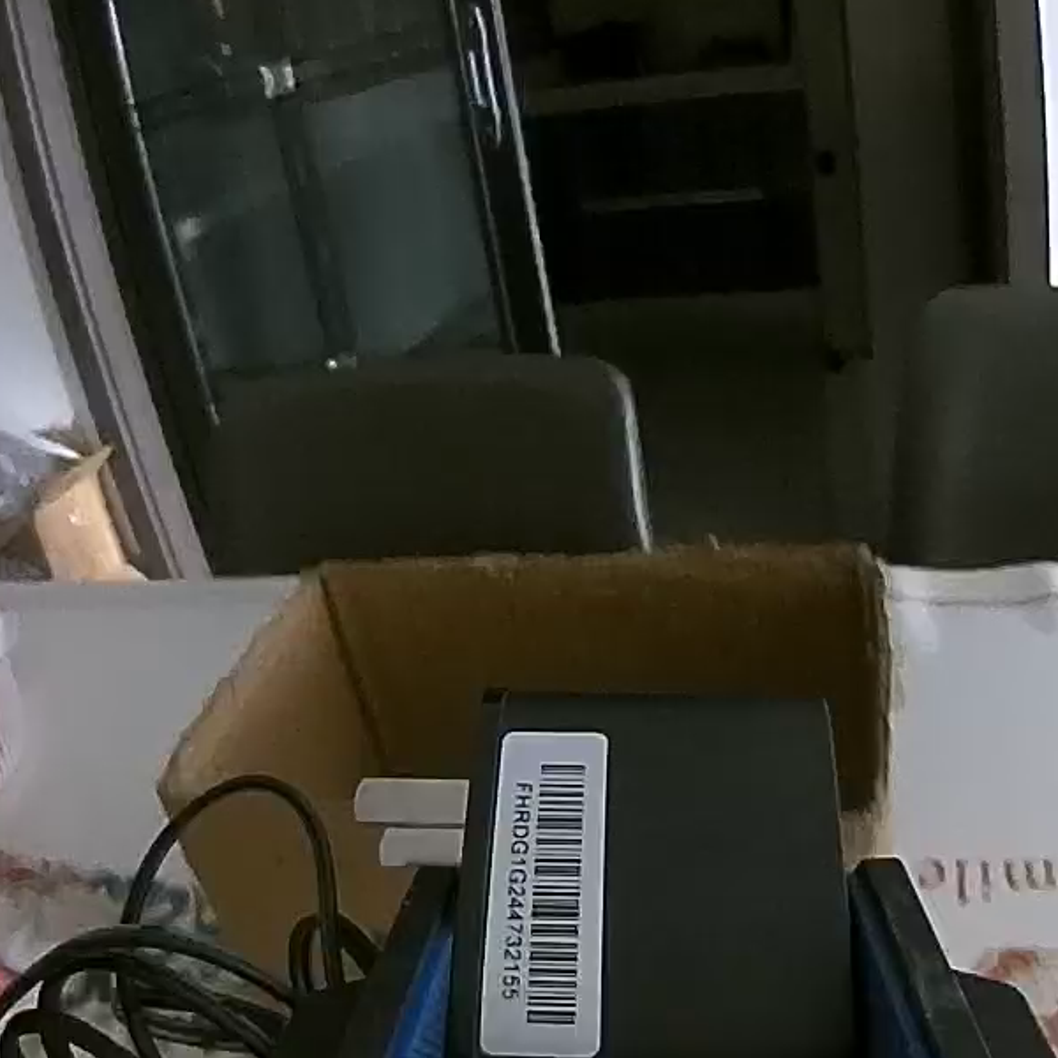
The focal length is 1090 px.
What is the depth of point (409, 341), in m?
1.698
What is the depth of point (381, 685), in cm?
46.8
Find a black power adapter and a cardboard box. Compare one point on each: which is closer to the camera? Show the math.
Black power adapter: pixel (653, 931), depth ≈ 10.8 cm
Cardboard box: pixel (369, 669), depth ≈ 46.5 cm
Compare the depths: 10.8 < 46.5
Closer: black power adapter
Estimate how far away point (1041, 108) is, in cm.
120.0
